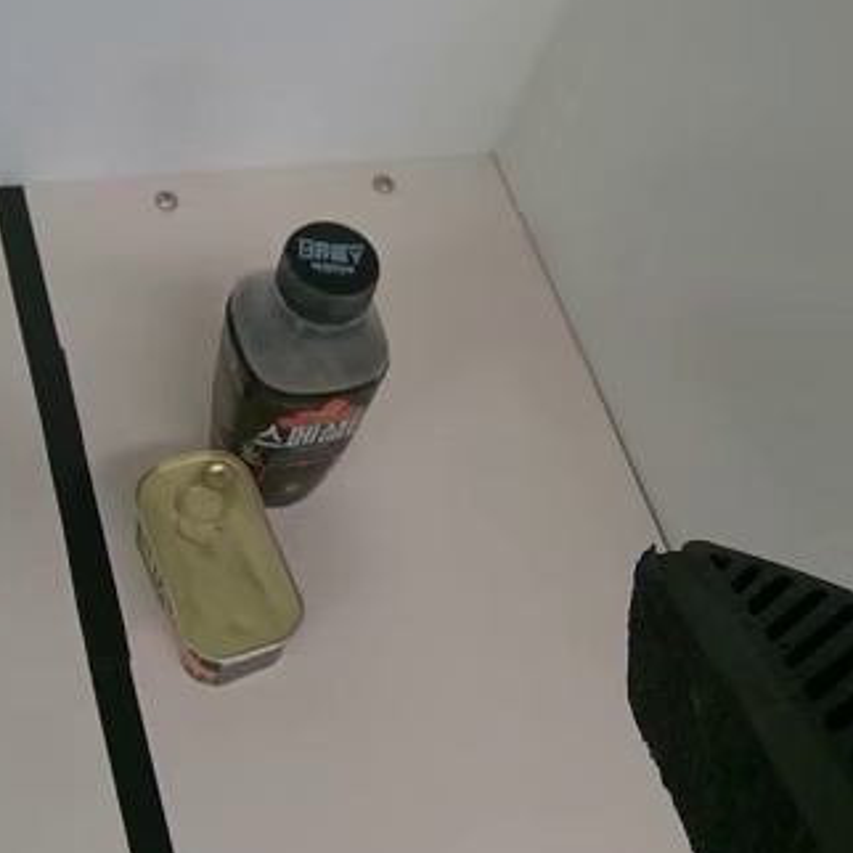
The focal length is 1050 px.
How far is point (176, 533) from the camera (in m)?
0.48
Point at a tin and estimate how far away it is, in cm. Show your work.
Pixel: (218, 568)
Opposite edges: (173, 456), (257, 668)
Size in the image = √((257 − 173)² + (668 − 456)²) = 228 px
Actual size ≈ 10.7 cm
Distance from the camera = focal length × actual size ÷ size in the image = 1050 × 10.7 ÷ 228 = 49.3 cm
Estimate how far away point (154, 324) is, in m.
0.58
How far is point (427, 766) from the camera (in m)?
0.50
